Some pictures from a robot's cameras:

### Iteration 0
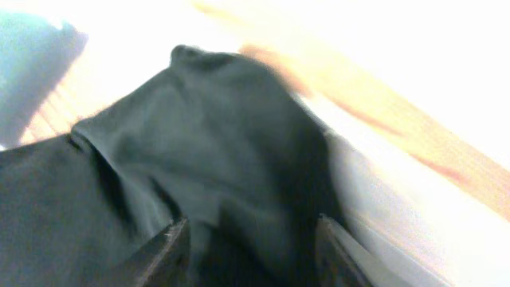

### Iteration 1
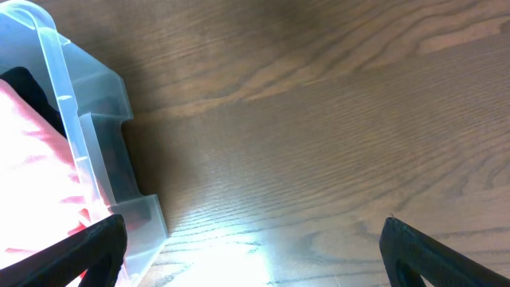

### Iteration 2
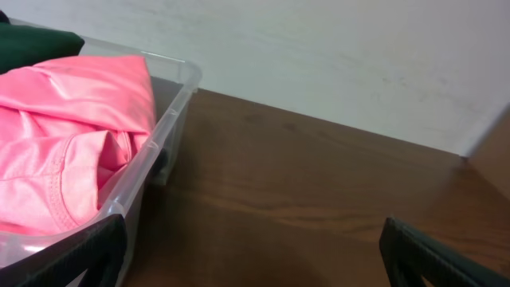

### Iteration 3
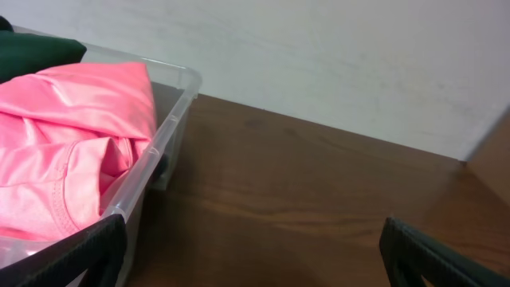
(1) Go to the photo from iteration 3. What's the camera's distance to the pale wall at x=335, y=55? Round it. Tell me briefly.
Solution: The camera is 55 centimetres from the pale wall at x=335, y=55.
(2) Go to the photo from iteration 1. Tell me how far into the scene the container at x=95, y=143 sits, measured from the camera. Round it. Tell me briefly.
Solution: Approximately 22 centimetres.
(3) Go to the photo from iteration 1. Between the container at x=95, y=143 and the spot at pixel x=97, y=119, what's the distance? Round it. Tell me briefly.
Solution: Roughly 5 centimetres.
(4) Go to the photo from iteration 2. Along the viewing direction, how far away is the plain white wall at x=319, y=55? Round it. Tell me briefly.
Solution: Somewhere near 55 centimetres.
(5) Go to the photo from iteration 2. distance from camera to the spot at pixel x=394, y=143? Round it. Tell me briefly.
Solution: 62 centimetres from the camera.
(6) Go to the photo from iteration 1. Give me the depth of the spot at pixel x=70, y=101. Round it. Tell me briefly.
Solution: About 20 centimetres.
